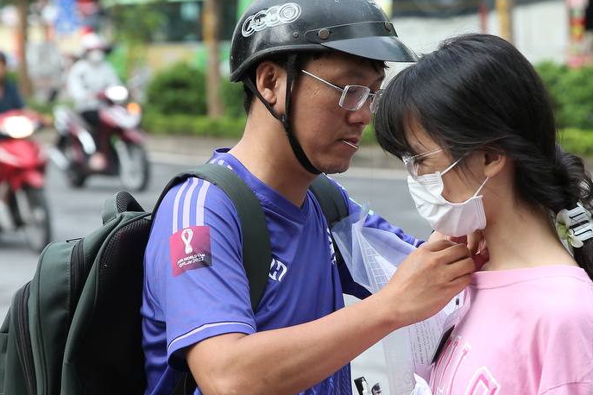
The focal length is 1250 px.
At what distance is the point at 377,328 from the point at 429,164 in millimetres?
270

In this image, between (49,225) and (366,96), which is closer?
(366,96)

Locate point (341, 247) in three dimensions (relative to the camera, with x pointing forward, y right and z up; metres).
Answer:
(2.16, 0.08, -0.09)

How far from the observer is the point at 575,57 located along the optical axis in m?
24.9

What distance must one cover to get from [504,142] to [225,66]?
87.2 ft

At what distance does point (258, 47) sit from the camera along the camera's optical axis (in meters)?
1.98

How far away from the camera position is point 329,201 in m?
2.21

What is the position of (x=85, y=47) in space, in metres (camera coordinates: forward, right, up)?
(13.47, -2.24, 1.60)

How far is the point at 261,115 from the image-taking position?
2.03 m

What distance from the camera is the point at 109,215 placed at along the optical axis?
6.74 ft

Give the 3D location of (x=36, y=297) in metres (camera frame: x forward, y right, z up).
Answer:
(1.91, -0.39, -0.15)

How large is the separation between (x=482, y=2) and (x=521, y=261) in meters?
24.3

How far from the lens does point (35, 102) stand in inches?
995

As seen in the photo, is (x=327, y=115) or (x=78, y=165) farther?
(x=78, y=165)

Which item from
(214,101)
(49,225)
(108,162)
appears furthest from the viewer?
(214,101)

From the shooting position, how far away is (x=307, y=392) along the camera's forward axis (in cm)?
198

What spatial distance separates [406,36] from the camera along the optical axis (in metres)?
26.9

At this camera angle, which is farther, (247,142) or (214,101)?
(214,101)

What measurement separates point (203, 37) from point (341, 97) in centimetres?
3596

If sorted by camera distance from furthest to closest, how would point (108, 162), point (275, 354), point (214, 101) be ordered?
1. point (214, 101)
2. point (108, 162)
3. point (275, 354)

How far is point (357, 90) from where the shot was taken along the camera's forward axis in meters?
1.97

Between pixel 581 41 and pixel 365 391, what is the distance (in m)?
29.4

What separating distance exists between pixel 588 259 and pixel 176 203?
63 centimetres
